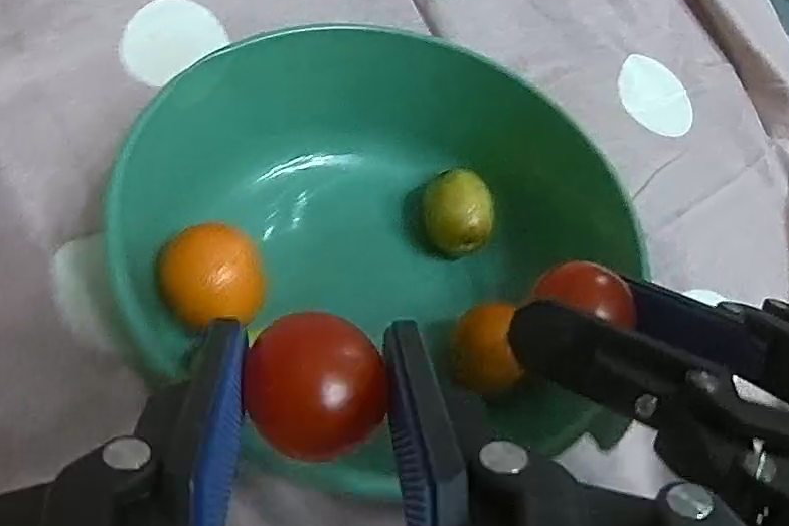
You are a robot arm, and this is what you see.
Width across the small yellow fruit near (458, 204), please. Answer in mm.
For the small yellow fruit near (458, 204), the width is 35 mm.
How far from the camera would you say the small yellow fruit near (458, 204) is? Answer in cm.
From the lens, the small yellow fruit near (458, 204) is about 28.5 cm away.
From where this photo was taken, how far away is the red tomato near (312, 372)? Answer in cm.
The red tomato near (312, 372) appears at a camera distance of 10.5 cm.
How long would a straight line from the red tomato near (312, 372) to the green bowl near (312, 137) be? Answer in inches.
A straight line from the red tomato near (312, 372) to the green bowl near (312, 137) would be 8.4 in long.
